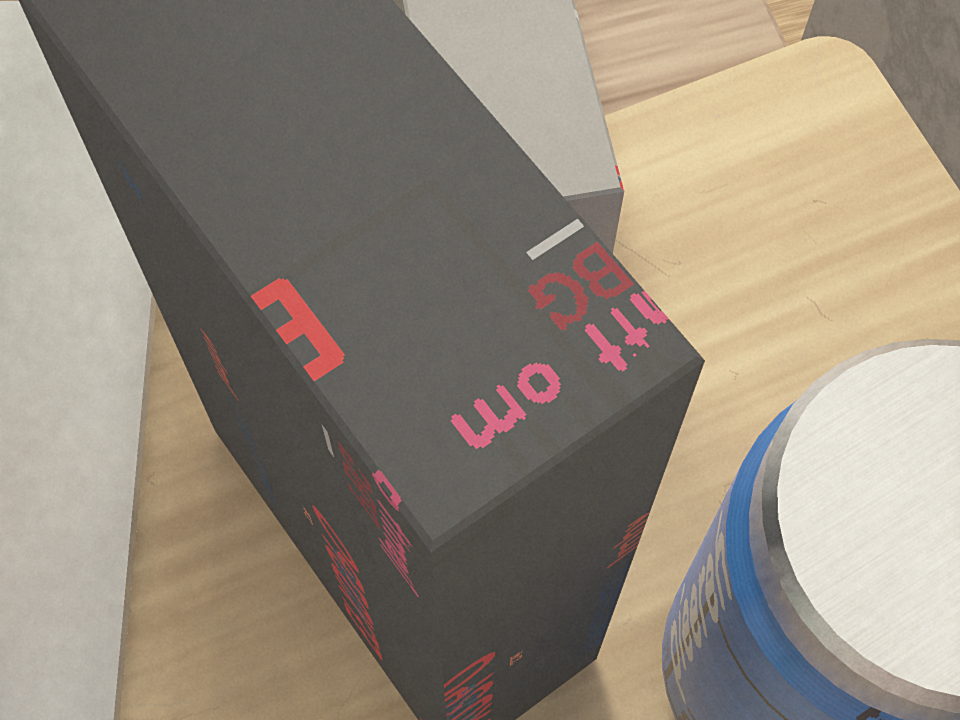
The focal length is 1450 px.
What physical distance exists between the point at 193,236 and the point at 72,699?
167 mm

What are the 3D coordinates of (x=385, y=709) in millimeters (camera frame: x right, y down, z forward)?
(-21, 76, 316)

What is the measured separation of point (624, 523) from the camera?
217mm

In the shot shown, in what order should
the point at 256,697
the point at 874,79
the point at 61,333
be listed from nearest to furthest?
1. the point at 256,697
2. the point at 61,333
3. the point at 874,79

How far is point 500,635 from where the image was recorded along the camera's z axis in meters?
0.226

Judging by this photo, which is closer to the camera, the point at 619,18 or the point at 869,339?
the point at 869,339

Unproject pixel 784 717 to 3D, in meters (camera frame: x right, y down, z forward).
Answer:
(0.051, 0.059, 0.240)

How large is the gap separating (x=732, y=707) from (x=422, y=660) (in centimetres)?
6.3

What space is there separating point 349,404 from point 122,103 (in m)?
0.051

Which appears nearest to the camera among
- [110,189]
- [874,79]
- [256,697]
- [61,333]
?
[110,189]

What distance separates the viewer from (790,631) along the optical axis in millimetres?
219

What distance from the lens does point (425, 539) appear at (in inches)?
6.33

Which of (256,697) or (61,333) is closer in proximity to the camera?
(256,697)

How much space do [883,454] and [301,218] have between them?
0.099 m

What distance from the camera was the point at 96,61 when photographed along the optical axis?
0.186 m

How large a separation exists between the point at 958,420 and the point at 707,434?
0.122 m

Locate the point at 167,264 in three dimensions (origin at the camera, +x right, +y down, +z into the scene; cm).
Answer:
(-4.8, -1.5, 22.3)

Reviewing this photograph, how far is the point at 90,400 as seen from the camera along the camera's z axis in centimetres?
33.9

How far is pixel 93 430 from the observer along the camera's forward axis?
0.336 m

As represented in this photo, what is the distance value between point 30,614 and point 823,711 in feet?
0.588

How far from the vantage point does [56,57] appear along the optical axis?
0.194 meters

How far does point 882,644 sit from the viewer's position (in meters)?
0.208
